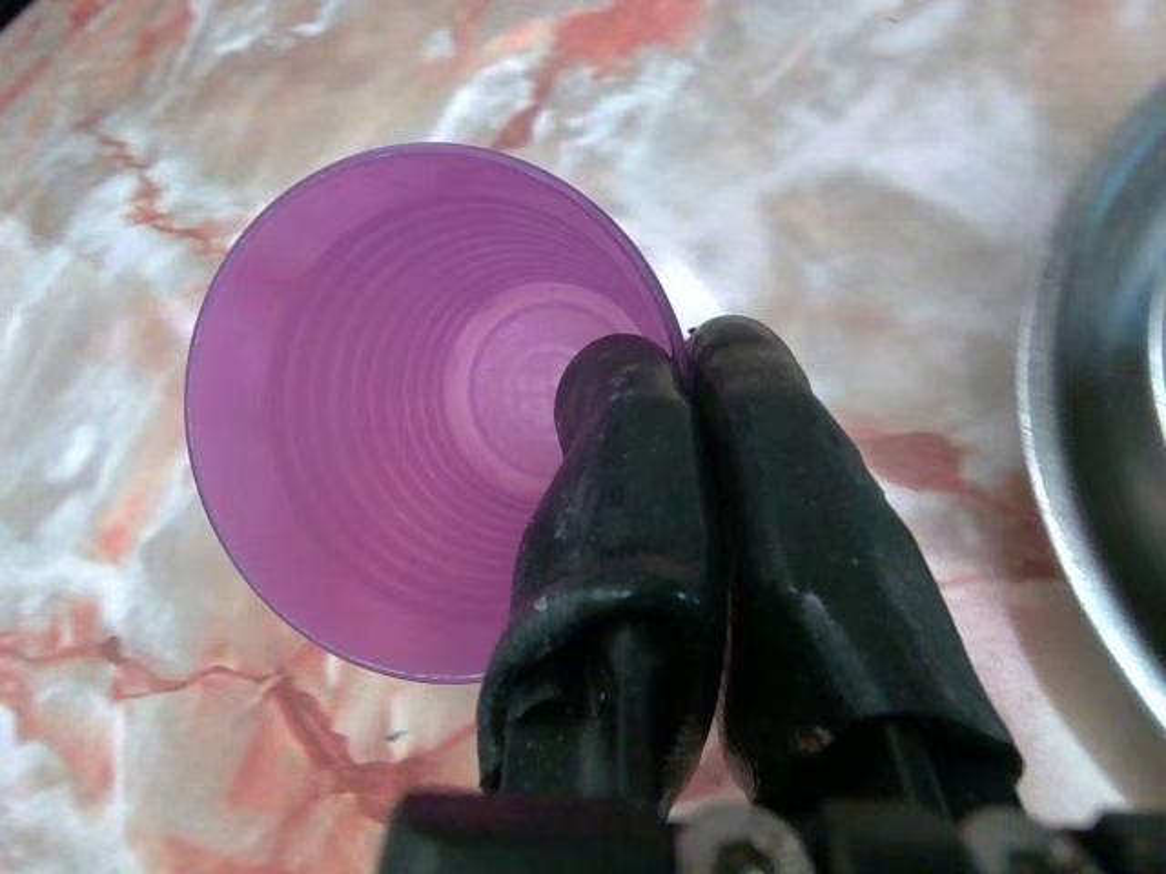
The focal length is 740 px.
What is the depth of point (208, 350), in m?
0.115
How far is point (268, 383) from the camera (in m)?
0.124
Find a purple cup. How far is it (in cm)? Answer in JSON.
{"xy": [394, 319], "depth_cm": 13.8}
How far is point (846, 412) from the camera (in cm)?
17.2
